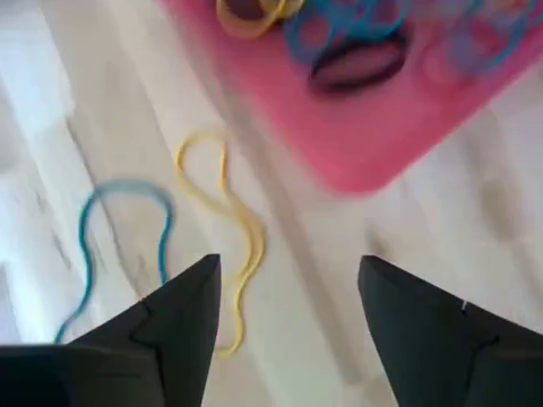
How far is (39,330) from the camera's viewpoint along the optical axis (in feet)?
0.785

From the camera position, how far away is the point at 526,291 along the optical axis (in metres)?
0.208

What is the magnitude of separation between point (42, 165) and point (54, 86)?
54mm

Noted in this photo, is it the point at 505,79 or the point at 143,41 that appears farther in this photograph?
the point at 143,41

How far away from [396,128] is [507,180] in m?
0.068

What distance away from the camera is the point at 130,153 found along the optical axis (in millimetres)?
235

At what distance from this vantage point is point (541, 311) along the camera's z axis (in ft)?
0.679

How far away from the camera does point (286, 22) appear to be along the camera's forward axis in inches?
8.62

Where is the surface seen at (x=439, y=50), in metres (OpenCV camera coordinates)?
(0.095, -0.087, 0.211)

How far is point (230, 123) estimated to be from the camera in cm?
22.8

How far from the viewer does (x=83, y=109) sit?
9.40 inches

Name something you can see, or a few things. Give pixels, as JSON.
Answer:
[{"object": "blue band", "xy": [126, 244]}, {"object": "yellow band", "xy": [256, 240]}]

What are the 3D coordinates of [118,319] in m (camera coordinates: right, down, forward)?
(-0.028, 0.021, 0.065)

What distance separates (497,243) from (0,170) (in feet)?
1.049

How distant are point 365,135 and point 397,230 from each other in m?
0.059

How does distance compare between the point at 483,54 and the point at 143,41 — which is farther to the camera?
the point at 143,41

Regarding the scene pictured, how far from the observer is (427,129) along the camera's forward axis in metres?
0.213
